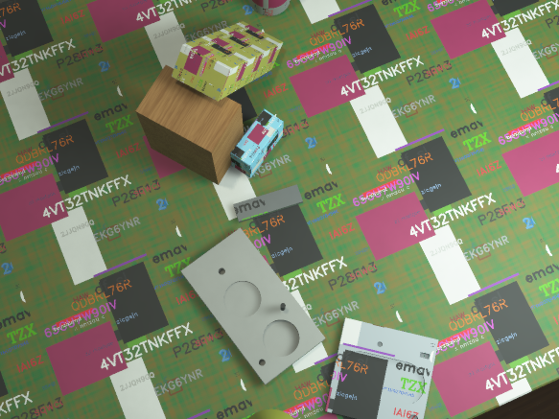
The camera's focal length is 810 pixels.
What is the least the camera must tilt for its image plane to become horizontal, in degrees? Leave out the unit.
16
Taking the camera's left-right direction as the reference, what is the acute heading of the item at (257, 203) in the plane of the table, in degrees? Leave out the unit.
18
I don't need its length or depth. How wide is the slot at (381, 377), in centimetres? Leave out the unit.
5
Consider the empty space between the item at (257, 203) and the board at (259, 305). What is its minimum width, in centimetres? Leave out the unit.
1
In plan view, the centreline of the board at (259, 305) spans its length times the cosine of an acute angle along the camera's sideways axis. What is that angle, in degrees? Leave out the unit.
53
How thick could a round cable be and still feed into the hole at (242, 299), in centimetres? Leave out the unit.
4
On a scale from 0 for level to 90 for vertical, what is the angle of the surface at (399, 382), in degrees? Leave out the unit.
0
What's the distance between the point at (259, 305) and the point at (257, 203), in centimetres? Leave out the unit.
12
